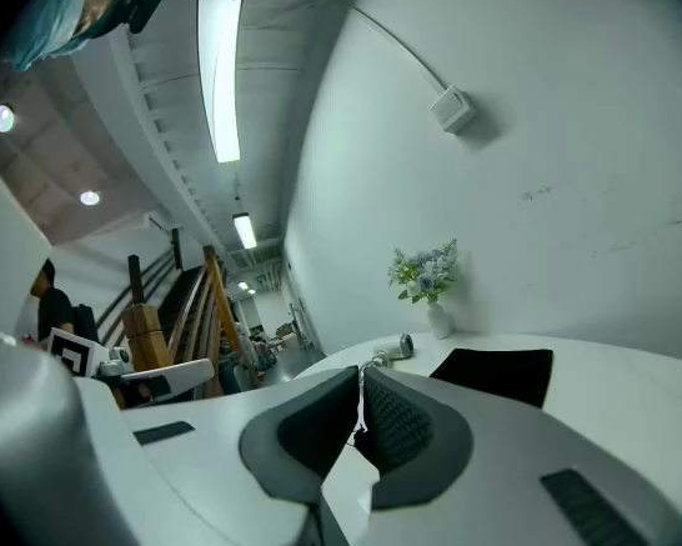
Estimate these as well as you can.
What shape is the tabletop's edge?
curved, rounded

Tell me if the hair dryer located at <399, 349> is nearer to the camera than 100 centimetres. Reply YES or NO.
YES

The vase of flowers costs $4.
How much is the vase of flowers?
$4

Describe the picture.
A gripper hovers over a white table holding a vase of flowers, a black cloth-like item and a small white rounded device, with a staircase and a person off to the left.

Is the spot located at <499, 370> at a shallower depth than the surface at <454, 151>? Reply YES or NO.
YES

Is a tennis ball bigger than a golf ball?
yes, it's bigger

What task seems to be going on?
reaching for an item on the table

